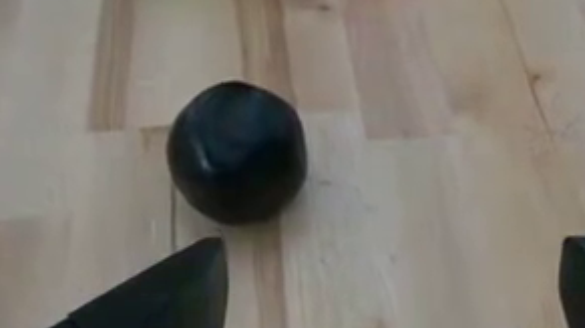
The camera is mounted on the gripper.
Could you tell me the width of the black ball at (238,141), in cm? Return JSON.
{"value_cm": 5.6}
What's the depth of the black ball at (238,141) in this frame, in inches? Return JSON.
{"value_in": 9.7}
